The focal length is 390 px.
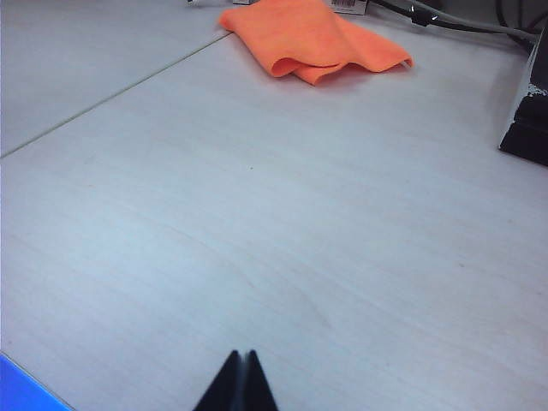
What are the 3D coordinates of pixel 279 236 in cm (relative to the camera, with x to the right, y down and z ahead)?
(0.0, 2.1, 25.1)

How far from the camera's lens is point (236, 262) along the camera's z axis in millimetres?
234

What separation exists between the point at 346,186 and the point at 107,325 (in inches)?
7.13

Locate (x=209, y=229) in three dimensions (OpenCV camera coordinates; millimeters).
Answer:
(-45, 16, 251)

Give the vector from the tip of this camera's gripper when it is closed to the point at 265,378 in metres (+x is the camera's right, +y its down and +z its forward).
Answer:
(0.003, 0.041, 0.080)

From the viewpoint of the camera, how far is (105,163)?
0.29m

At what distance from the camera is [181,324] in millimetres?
204

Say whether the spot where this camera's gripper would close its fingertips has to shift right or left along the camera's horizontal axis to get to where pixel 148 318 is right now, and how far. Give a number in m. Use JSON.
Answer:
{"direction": "left", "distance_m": 0.059}

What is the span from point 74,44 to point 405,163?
373 mm

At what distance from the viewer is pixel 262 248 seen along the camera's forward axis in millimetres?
243

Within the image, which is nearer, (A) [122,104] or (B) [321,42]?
(A) [122,104]

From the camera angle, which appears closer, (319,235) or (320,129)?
(319,235)

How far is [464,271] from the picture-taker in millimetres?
240

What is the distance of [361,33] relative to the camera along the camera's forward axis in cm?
45.7

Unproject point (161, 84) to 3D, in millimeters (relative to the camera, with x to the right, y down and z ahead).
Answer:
(-114, -116, 379)

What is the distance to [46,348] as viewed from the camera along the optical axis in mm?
191

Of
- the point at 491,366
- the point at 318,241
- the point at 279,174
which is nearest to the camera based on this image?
the point at 491,366

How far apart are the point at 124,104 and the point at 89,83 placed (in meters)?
0.06

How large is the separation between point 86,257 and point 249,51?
30.6cm

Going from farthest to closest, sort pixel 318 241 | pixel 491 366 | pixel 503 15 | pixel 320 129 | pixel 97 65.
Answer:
pixel 503 15 > pixel 97 65 > pixel 320 129 > pixel 318 241 > pixel 491 366

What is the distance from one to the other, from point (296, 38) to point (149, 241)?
295mm

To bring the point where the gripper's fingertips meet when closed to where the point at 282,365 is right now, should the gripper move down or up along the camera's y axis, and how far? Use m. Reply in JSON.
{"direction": "down", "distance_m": 0.042}

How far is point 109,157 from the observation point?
29.7 cm

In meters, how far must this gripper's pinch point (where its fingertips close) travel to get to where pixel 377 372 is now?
0.12

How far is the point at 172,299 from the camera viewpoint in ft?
0.70

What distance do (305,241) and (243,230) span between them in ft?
0.13
